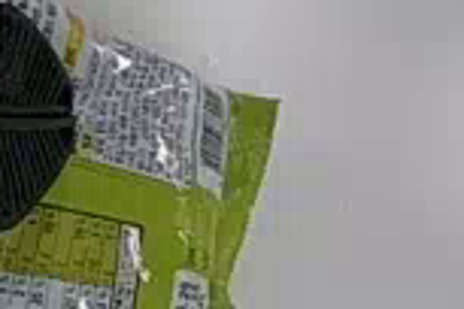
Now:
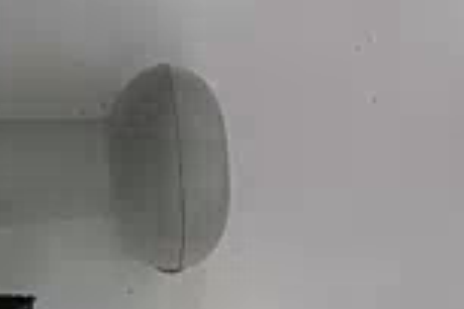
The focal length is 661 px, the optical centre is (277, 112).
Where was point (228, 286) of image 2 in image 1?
out of view
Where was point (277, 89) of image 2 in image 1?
out of view
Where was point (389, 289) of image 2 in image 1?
out of view
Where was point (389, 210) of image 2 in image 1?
out of view
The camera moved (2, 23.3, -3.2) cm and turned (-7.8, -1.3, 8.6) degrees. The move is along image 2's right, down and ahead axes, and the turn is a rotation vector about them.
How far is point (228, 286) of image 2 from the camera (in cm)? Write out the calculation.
In image 1: out of view, so can't triangulate
Depth by eye ≈ 28.1 cm
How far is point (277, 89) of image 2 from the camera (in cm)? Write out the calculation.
In image 1: out of view, so can't triangulate
Depth by eye ≈ 32.1 cm
